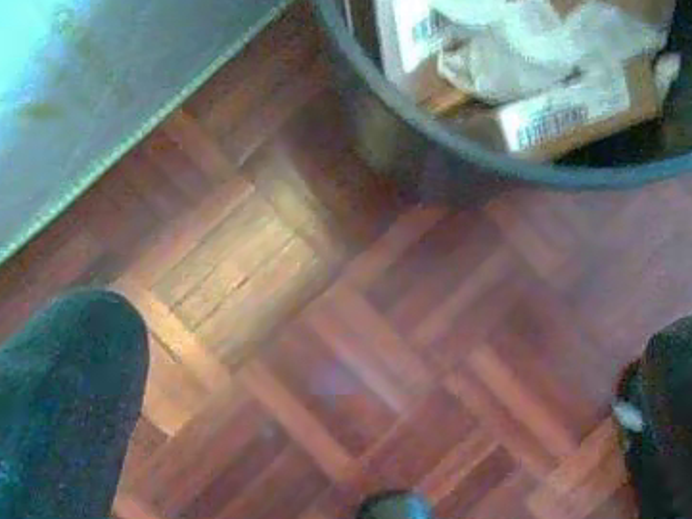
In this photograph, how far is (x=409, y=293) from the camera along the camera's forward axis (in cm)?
65.6

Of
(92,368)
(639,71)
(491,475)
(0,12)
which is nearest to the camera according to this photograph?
(92,368)

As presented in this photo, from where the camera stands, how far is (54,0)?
41.6 cm

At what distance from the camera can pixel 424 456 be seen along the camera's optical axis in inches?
25.31

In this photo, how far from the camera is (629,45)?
0.494 m

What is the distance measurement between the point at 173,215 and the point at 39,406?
60.5 centimetres

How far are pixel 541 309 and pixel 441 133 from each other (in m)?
0.309

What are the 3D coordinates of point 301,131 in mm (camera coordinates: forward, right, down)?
(665, -38, -109)

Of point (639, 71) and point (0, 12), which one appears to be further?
point (639, 71)

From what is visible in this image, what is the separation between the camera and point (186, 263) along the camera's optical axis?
65.8cm

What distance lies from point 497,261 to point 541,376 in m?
0.104

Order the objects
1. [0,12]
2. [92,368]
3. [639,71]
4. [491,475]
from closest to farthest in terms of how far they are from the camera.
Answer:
1. [92,368]
2. [0,12]
3. [639,71]
4. [491,475]

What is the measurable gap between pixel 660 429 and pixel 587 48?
1.449 feet

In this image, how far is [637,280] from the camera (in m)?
0.659

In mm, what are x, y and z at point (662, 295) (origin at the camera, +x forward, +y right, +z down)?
(658, 269, 31)

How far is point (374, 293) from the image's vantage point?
65.6 cm

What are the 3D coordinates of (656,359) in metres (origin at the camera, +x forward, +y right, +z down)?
(0.103, 0.042, 0.013)

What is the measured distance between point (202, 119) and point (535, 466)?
407 millimetres

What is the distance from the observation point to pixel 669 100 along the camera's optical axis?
1.617ft

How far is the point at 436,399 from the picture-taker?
647mm

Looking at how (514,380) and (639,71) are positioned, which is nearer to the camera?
(639,71)

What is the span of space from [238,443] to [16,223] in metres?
0.254
